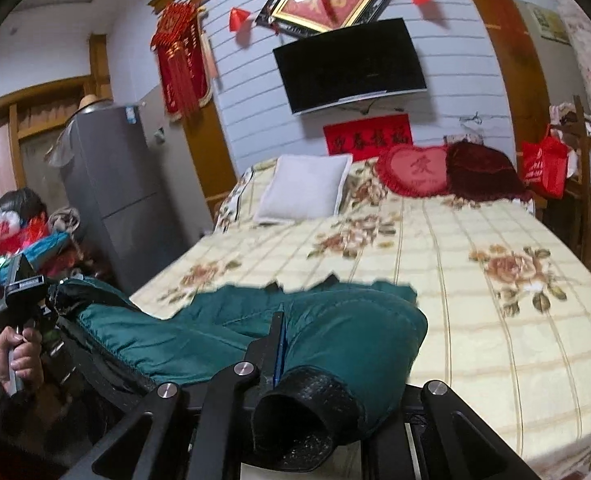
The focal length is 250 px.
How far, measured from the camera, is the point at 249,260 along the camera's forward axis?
31.77 inches

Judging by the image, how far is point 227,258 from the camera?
87.0 cm

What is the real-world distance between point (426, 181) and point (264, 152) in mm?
963

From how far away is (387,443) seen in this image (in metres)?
0.046

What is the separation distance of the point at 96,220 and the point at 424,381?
1620mm

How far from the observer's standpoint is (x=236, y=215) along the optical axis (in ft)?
4.359

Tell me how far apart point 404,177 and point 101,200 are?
65.52 inches

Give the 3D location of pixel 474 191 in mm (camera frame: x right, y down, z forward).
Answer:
(829, -242, 936)

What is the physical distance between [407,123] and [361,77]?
347mm

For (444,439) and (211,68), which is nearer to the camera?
(444,439)

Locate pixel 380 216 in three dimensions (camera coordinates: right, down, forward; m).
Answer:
(0.314, -0.090, 0.894)

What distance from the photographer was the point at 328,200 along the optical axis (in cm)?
109.4

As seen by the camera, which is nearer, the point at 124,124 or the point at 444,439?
the point at 444,439

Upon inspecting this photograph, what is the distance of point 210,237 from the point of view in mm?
1137

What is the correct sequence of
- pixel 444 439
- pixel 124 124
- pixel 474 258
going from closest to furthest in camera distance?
pixel 444 439
pixel 474 258
pixel 124 124

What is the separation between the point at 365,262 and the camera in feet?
2.025

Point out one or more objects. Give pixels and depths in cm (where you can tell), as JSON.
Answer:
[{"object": "white pillow", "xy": [306, 190], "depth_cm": 112.2}, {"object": "bed", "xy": [496, 333], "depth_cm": 27.9}, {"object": "dark green puffer jacket", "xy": [221, 333]}, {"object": "dark red cushion", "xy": [481, 171], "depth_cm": 98.3}, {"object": "red heart cushion", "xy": [411, 168], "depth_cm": 113.7}, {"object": "red bag", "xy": [544, 164]}]

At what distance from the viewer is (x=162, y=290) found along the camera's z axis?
752mm
